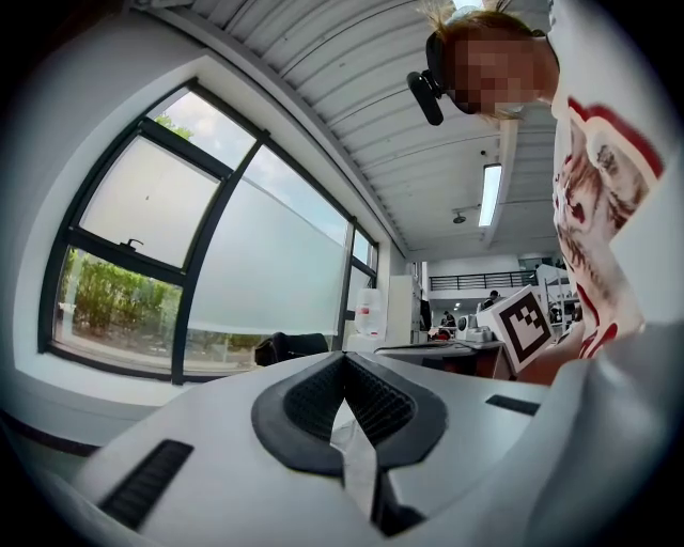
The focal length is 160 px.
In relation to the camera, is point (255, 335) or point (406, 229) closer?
point (255, 335)

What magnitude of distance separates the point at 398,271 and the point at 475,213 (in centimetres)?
196.8

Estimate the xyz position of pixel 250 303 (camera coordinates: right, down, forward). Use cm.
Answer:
(-76.3, 27.1, 121.4)

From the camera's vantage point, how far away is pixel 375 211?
8.255 ft

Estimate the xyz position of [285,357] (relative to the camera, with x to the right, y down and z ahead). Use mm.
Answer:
(-334, 504, 848)

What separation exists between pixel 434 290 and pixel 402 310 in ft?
10.360

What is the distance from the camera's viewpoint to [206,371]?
0.827 m

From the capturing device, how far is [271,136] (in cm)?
129.3

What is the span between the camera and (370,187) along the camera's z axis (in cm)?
223.2

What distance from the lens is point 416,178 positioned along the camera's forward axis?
1997mm

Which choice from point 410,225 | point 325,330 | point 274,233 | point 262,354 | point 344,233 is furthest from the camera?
point 410,225

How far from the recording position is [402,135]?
1435 millimetres

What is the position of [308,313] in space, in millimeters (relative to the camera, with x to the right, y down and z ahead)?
(-387, 473, 1743)

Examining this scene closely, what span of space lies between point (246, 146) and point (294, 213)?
822mm

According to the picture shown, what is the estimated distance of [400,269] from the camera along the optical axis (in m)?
3.746

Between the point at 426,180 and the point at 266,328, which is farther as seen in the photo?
the point at 426,180

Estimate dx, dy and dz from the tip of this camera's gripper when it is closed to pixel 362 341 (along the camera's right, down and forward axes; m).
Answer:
(0.175, 0.596, 1.305)

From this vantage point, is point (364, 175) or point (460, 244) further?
point (460, 244)

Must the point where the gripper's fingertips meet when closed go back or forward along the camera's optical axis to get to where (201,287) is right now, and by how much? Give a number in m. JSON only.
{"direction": "forward", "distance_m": 0.794}

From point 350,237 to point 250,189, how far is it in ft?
5.314

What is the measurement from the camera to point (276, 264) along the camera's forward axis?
4.783ft

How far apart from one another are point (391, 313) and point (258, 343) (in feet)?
6.847

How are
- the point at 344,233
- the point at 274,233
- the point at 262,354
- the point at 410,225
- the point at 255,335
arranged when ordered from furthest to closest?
1. the point at 410,225
2. the point at 344,233
3. the point at 274,233
4. the point at 255,335
5. the point at 262,354

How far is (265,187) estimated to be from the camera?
1364 mm

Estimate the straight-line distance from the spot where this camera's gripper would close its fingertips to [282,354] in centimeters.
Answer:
91.8

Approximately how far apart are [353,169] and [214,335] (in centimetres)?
225.5

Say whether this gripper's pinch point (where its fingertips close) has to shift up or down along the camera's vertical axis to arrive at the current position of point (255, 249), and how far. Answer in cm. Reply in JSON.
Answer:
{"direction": "up", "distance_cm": 24.2}
